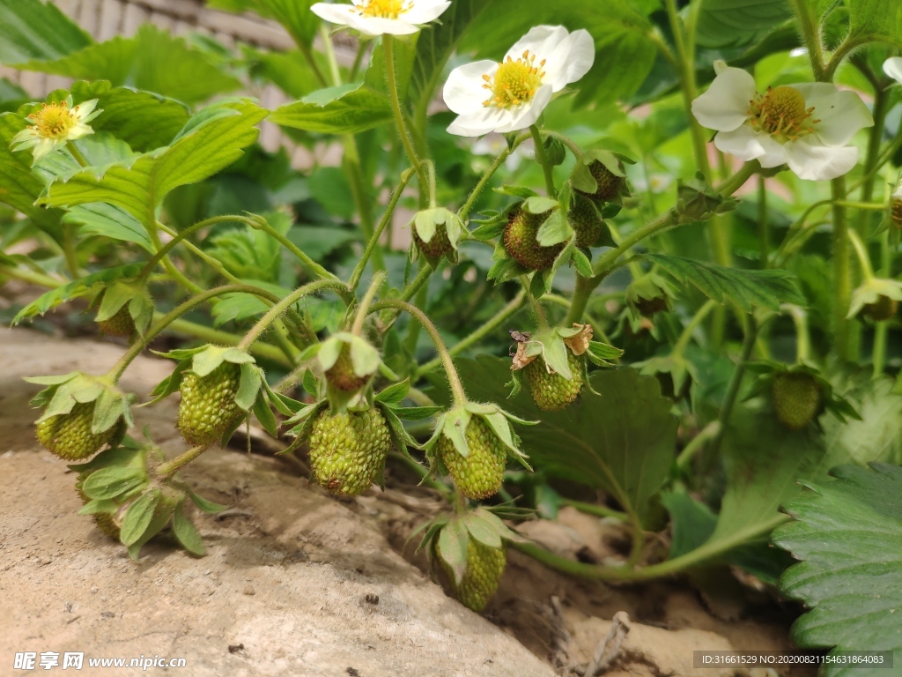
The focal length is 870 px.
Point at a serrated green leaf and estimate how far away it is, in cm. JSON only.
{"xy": [580, 426], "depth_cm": 17.1}
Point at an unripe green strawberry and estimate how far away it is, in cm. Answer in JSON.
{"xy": [349, 450], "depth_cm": 13.3}
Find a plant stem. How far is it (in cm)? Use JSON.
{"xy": [653, 569], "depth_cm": 17.9}
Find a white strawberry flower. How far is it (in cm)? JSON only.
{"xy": [784, 122], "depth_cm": 15.3}
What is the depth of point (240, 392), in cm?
13.5
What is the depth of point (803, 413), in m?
0.174
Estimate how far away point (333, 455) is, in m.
0.133
